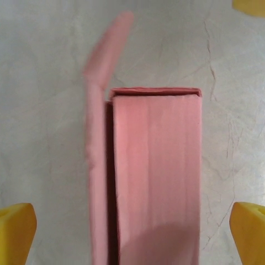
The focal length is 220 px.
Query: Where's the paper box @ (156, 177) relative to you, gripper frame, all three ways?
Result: Right by 0.4 in, up by 0.6 in, forward by 0.3 in
